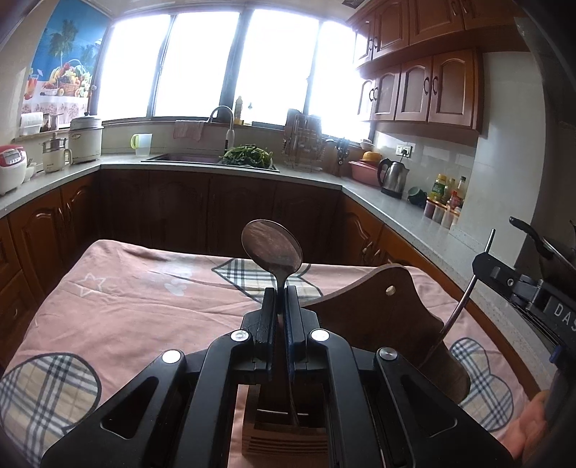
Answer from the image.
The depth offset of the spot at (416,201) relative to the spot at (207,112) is -44 cm.
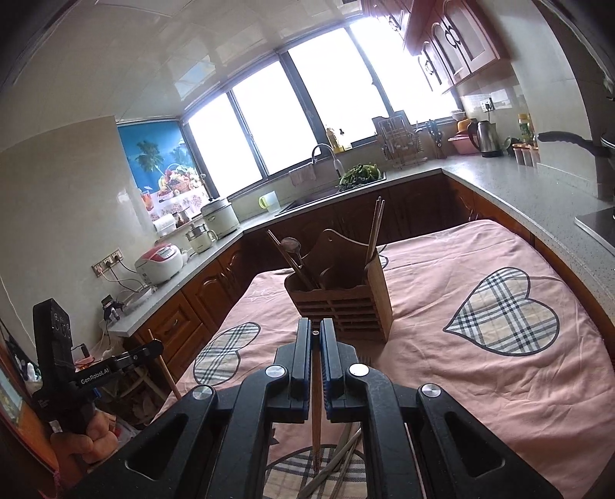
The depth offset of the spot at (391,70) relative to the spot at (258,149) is -68 cm.
